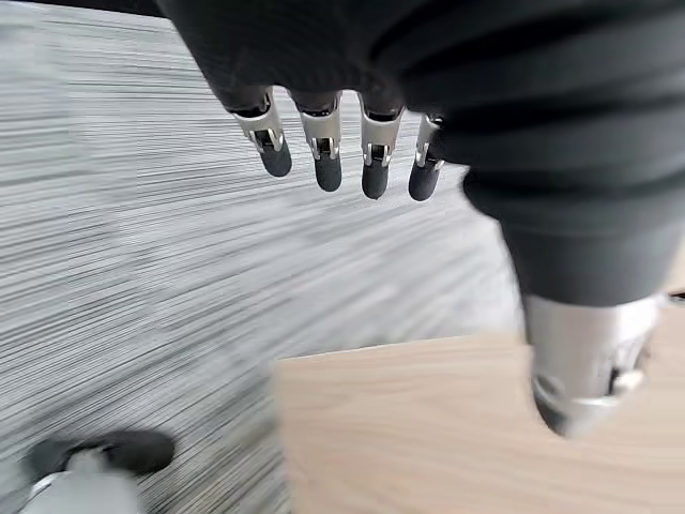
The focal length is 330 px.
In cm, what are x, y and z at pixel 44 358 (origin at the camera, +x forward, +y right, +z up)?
(48.8, -44.8, -12.0)

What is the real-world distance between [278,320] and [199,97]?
1.725 feet

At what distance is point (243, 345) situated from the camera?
0.67 metres

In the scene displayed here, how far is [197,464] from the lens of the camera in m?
0.58

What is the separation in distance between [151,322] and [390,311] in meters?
0.59

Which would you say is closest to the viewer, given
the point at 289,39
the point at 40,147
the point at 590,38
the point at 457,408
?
the point at 590,38

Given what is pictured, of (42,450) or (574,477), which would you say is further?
(42,450)

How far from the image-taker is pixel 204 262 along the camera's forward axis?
0.66 meters

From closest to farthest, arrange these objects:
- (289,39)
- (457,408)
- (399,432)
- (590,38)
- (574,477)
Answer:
(590,38), (289,39), (574,477), (457,408), (399,432)

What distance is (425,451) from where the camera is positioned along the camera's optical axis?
1.314 ft

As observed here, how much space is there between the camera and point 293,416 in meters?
0.65

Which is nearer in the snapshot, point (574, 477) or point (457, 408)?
point (574, 477)

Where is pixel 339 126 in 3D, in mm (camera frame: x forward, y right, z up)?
(151, -5, 68)

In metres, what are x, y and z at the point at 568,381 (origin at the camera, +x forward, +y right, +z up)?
(0.067, 0.044, -0.021)

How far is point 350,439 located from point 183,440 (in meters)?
0.29

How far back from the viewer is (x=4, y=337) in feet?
1.53

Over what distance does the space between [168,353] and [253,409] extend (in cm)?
19.1

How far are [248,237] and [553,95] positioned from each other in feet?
2.42

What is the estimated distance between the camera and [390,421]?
1.474 feet

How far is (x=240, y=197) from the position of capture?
0.74 metres

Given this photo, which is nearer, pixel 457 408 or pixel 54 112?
pixel 457 408

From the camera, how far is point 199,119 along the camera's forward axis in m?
0.73

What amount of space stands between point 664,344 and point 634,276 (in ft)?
0.82
